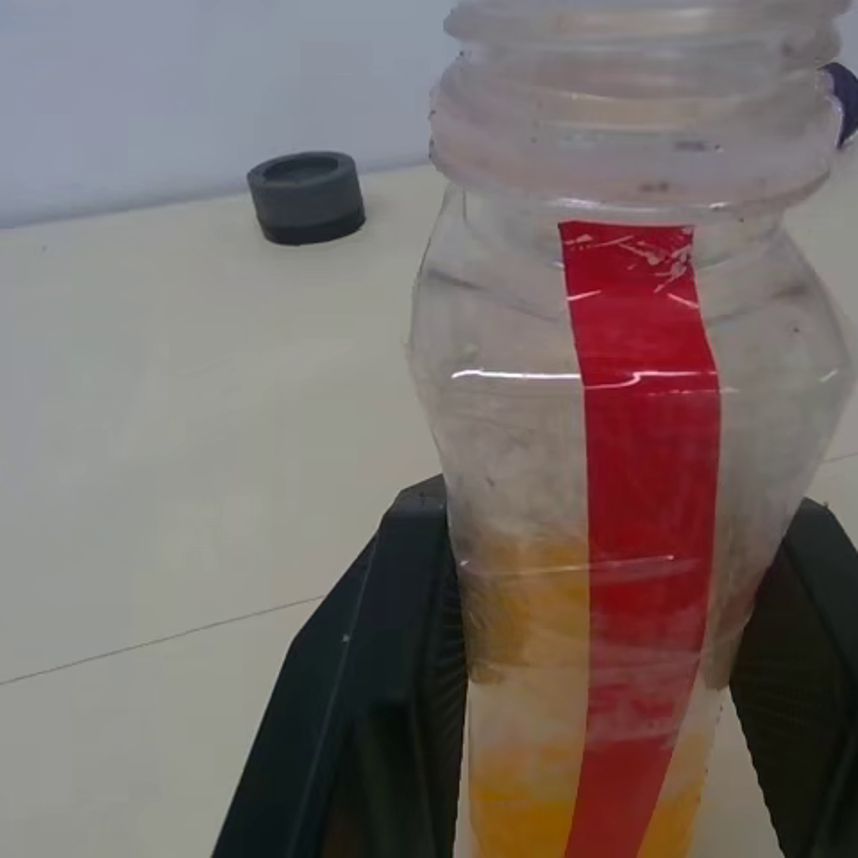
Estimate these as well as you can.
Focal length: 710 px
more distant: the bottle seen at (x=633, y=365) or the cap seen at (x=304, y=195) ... the cap
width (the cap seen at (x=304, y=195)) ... 6.4 cm
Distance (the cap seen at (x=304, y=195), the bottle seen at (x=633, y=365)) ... 41.6 cm
